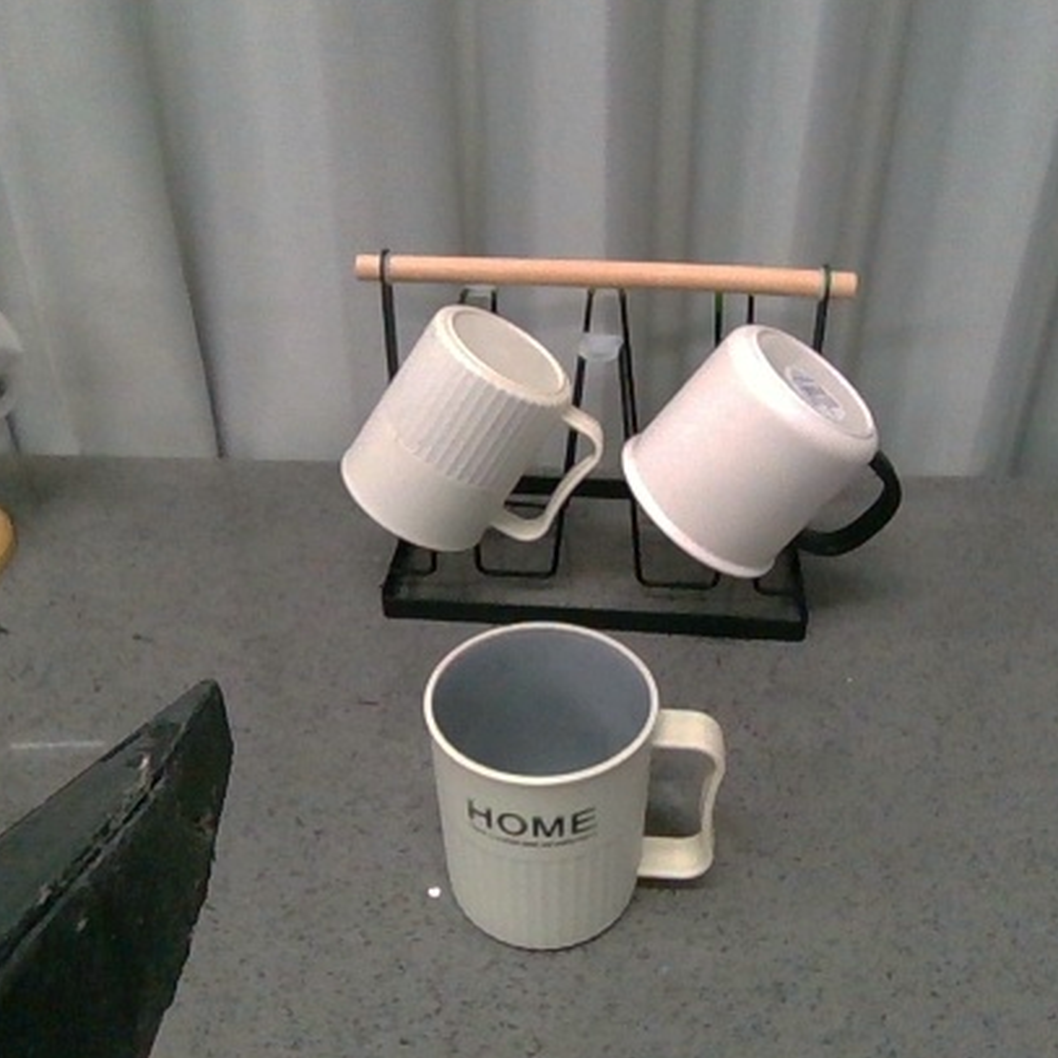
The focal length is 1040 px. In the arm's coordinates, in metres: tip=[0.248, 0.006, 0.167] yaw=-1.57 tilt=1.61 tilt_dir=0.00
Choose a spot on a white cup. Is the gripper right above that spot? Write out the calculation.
White cup: at (448, 443)
Where the gripper would land: below the image
Error right in the image ≈ -0.060 m
Error up in the image ≈ 0.356 m
Image right, in the arm's axes = (cos(yaw), sin(yaw)) = (cos(-1.57), sin(-1.57)) = (0.001, -1.000)
Image up, in the arm's axes = (-sin(yaw), cos(yaw)) = (1.000, 0.001)
Move = error right × image right + error up × image up = -0.060 × (0.001, -1.000) + 0.356 × (1.000, 0.001) = (0.356, 0.060) m
Goal = tip + move = (0.248, 0.006) + (0.356, 0.060) = (0.604, 0.066) m
Length of the move = √(0.356² + 0.060²) = 0.361 m
Lined up (within 0.02 m)? 0.361 ≥ 0.02, so no
